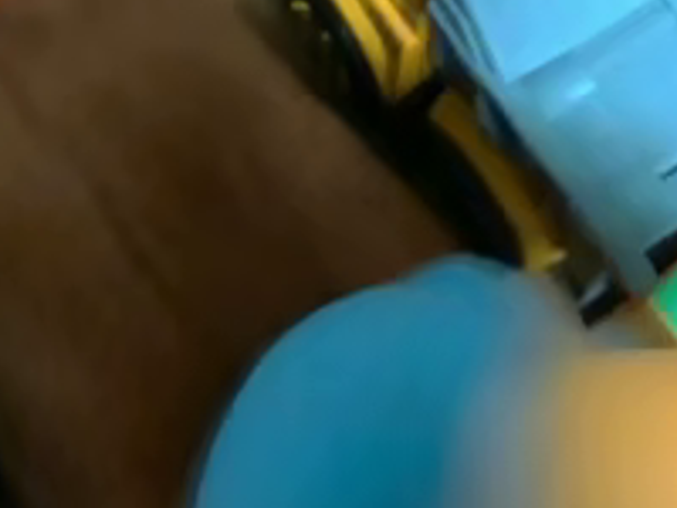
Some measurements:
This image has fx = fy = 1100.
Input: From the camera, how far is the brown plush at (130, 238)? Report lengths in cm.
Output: It's 13 cm away.
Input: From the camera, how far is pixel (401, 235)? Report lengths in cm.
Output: It's 14 cm away.
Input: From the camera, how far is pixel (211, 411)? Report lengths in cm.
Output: It's 13 cm away.
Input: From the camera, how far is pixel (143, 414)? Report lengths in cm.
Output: It's 13 cm away.
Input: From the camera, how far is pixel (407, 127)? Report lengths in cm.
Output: It's 20 cm away.
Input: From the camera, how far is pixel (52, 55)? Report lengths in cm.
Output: It's 15 cm away.
